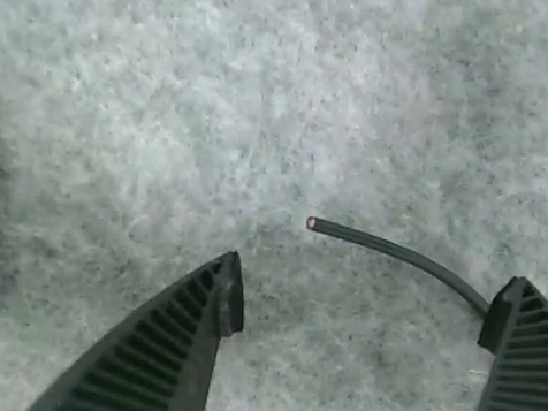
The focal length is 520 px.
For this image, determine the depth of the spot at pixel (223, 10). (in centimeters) 13.5 cm
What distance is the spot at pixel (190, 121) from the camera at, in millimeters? 134 mm
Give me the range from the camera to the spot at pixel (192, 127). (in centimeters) 13.5 cm
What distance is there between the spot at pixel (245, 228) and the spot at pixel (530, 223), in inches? 3.4 in
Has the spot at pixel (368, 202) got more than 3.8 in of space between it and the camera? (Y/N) Y
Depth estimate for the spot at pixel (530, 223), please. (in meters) 0.155 m
